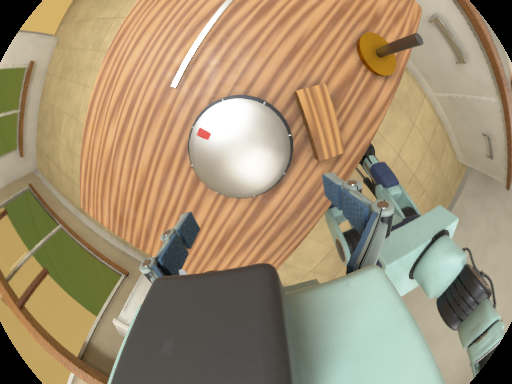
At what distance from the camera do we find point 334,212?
541 millimetres

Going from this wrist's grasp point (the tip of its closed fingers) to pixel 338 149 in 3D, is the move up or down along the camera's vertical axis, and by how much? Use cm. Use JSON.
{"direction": "up", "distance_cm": 9.4}

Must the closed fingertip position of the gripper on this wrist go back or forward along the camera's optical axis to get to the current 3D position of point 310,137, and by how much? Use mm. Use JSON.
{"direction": "forward", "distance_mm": 133}

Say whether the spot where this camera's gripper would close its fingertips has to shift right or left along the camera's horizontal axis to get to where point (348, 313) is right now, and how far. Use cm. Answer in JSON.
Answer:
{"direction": "right", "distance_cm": 2.2}

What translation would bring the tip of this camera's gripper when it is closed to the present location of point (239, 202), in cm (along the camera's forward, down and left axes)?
(20.2, 1.1, 3.7)

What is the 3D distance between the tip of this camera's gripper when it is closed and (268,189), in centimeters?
18.8

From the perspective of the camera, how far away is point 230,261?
0.446m

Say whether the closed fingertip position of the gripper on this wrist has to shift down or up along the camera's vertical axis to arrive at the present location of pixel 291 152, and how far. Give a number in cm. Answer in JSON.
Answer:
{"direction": "up", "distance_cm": 8.9}

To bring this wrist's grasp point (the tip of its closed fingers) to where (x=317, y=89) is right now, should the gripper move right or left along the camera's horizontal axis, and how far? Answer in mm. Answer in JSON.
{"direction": "right", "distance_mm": 108}

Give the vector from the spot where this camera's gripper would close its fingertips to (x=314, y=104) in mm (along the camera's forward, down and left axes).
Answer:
(97, -168, -103)

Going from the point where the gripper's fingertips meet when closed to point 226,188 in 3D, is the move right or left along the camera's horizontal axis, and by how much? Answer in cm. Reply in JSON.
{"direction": "left", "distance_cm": 5.8}

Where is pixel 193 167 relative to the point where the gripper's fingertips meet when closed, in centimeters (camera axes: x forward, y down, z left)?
(14.6, -6.0, 12.2)

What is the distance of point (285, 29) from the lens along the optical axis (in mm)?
229

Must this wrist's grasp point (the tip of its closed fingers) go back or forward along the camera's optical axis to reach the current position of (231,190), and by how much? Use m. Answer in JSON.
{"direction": "forward", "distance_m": 0.161}

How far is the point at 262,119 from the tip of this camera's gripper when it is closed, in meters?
0.176

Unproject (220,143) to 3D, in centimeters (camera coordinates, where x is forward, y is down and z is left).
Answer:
(29.4, -8.6, 6.3)

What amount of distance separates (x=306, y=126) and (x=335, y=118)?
0.192ft

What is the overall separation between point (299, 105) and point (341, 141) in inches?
4.14

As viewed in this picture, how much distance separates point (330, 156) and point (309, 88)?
0.134m

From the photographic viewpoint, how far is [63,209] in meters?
1.180
